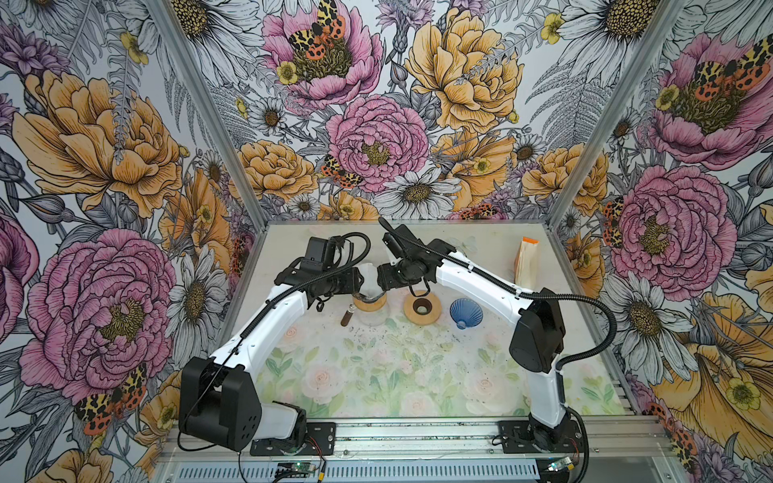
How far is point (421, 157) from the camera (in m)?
1.052
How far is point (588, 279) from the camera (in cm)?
107.1
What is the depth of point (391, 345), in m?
0.915
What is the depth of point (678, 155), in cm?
72.8
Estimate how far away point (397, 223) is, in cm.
127.2
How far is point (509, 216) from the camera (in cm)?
127.8
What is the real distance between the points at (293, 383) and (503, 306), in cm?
62.5
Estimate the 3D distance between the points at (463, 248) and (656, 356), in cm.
62.3
